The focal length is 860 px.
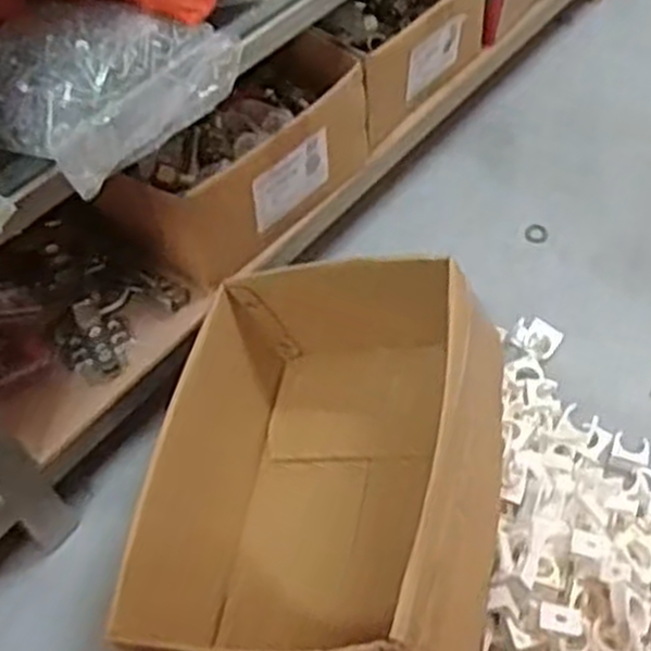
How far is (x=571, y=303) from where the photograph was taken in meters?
0.871

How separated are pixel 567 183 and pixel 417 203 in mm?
188

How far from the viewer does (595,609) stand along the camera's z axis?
0.646m

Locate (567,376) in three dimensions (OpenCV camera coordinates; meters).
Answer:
(0.236, 0.049, 0.818)

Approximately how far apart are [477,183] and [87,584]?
0.569m

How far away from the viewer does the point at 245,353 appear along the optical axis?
78.0 cm

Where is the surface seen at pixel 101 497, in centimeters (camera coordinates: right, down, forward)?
(-18.5, 14.2, 78.8)

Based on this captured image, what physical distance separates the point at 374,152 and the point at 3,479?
0.441 meters

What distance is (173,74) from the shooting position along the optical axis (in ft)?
1.901

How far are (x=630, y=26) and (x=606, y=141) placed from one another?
0.243 m

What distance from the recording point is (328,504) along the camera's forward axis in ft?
2.595

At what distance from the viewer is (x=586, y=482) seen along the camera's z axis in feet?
2.307

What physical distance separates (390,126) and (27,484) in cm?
45.9

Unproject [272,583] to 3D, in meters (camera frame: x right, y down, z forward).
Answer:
(-0.041, 0.217, 0.778)

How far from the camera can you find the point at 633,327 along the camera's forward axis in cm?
84.9

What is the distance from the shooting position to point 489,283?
887 millimetres

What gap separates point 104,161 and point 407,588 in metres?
0.312

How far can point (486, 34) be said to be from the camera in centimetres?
92.4
